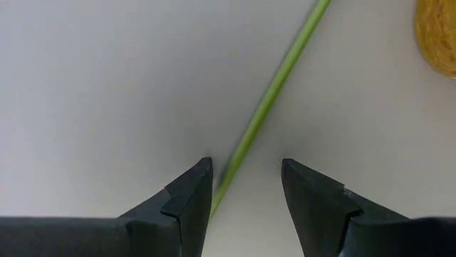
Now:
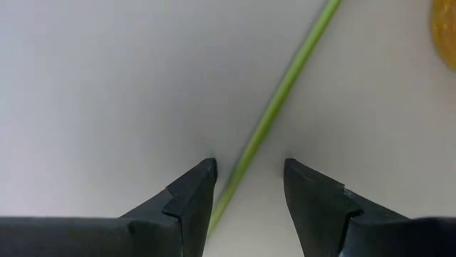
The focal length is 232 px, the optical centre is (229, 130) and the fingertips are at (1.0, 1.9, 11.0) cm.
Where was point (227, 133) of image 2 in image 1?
[220, 132]
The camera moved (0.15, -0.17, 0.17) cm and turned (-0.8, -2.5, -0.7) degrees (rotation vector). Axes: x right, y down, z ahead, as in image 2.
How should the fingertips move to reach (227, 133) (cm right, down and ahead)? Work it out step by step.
Same point in image 1: (220, 132)
Lens distortion: small
Without the rotation = (220, 132) rotated by (0.8, 2.5, 0.7) degrees = (230, 129)
Parallax in y = 129 - 133 = -4 px, too small to triangulate
Depth by eye ≈ 10.2 cm
Right of the camera = (x - centre x) * depth / focal length = (227 - 229) * 10.2 / 232 = -0.1 cm
Down from the camera = (y - centre y) * depth / focal length = (133 - 130) * 10.2 / 232 = 0.1 cm
From the fingertips = (right, down, depth) - fingertips = (-0.1, 0.1, 10.2) - (1.0, 1.9, 11.0) = (-1.1, -1.8, -0.8) cm
Between the fingers? no
